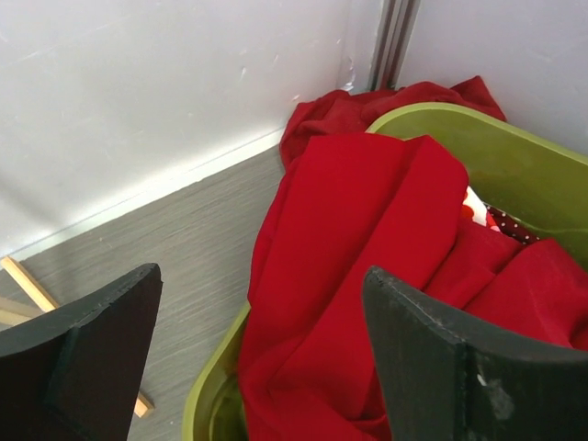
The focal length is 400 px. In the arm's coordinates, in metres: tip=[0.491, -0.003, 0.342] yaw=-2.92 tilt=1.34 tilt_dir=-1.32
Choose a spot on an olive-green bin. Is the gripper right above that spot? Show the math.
Olive-green bin: at (575, 199)
Going straight down, the gripper lands at: (283, 340)
Error right in the picture ≈ 0.261 m
Error up in the picture ≈ 0.128 m
Picture right, in the arm's axes = (cos(yaw), sin(yaw)) = (cos(-2.92), sin(-2.92)) = (-0.976, -0.220)
Picture up, in the arm's axes = (-sin(yaw), cos(yaw)) = (0.220, -0.976)
Move = error right × picture right + error up × picture up = 0.261 × (-0.976, -0.220) + 0.128 × (0.220, -0.976) = (-0.227, -0.182) m
Target = tip + move = (0.491, -0.003) + (-0.227, -0.182) = (0.264, -0.185) m
Length of the move = √((-0.227)² + (-0.182)²) = 0.291 m
Lined up (within 0.02 m)? 0.291 ≥ 0.02, so no
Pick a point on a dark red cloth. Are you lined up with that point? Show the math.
Dark red cloth: at (343, 114)
Going straight down, the gripper lands at: (283, 340)
Error right in the picture ≈ 0.074 m
Error up in the picture ≈ 0.300 m
Picture right, in the arm's axes = (cos(yaw), sin(yaw)) = (cos(-2.92), sin(-2.92)) = (-0.976, -0.220)
Picture up, in the arm's axes = (-sin(yaw), cos(yaw)) = (0.220, -0.976)
Move = error right × picture right + error up × picture up = 0.074 × (-0.976, -0.220) + 0.300 × (0.220, -0.976) = (-0.006, -0.309) m
Target = tip + move = (0.491, -0.003) + (-0.006, -0.309) = (0.485, -0.312) m
Length of the move = √((-0.006)² + (-0.309)²) = 0.309 m
Lined up (within 0.02 m)? 0.309 ≥ 0.02, so no
